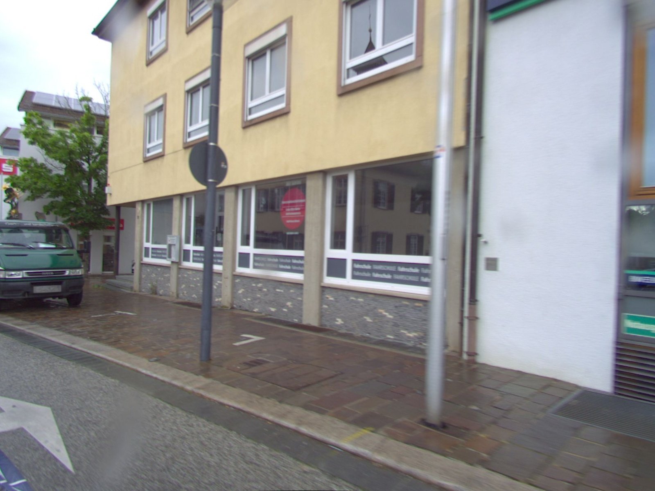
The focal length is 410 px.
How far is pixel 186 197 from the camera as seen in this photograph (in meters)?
12.0

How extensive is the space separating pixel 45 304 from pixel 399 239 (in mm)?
10879

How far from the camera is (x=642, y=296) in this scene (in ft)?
13.5

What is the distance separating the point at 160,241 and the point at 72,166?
382 inches

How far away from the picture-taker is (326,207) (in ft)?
25.6

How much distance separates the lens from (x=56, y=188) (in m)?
20.1

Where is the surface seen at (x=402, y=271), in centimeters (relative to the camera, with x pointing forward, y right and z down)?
(658, 119, 41)

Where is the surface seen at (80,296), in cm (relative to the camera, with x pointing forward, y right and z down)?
(1047, -652, 130)

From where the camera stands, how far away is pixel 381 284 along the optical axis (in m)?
6.87

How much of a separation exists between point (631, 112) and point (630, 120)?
0.10m

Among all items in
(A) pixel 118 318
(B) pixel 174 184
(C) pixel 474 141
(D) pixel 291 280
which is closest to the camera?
(C) pixel 474 141

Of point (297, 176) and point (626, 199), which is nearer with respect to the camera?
point (626, 199)

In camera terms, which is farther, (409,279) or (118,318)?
(118,318)

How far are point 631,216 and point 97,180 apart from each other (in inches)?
983

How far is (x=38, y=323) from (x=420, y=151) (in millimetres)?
8021

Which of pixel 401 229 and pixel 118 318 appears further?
pixel 118 318

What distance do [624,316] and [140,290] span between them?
1387 cm

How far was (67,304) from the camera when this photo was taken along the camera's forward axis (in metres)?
10.5

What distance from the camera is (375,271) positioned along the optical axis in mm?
6977

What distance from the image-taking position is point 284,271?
28.4 feet

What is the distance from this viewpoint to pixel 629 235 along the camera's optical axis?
419 cm

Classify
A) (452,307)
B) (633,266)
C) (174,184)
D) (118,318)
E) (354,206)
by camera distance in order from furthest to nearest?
(118,318) > (174,184) > (354,206) > (452,307) > (633,266)

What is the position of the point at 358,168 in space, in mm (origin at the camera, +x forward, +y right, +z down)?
(7286, 551, -1330)
